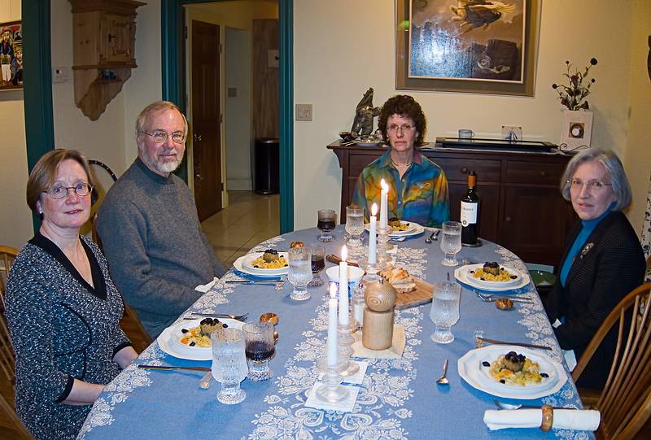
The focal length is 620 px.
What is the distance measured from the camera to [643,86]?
3.78 m

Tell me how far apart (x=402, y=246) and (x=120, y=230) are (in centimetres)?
112

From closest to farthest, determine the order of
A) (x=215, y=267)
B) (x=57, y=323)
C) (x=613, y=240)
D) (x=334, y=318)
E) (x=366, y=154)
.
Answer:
(x=334, y=318), (x=57, y=323), (x=613, y=240), (x=215, y=267), (x=366, y=154)

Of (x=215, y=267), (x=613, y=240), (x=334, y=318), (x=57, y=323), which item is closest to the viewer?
(x=334, y=318)

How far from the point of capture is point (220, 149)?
6582 mm

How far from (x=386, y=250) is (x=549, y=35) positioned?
8.38ft

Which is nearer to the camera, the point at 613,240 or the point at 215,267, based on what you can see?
the point at 613,240

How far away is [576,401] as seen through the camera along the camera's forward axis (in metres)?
1.38

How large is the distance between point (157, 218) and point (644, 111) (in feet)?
9.80

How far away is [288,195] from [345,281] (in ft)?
11.0

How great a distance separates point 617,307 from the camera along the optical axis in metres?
1.83

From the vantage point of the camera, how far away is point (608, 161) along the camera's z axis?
2.20 m

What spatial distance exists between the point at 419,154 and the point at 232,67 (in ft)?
16.8

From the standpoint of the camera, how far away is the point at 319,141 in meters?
4.56

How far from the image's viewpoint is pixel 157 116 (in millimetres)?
2518

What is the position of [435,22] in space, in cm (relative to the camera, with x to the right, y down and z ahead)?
(75, -134, 423)

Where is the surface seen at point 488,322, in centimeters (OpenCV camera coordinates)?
(47, 30, 179)

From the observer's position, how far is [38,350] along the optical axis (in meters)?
1.60

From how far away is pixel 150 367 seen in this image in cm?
149

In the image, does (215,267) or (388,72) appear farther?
(388,72)

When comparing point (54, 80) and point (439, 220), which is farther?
point (54, 80)

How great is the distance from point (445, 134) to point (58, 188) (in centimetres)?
308

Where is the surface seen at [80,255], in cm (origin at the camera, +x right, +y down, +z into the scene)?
(-74, 11, 188)
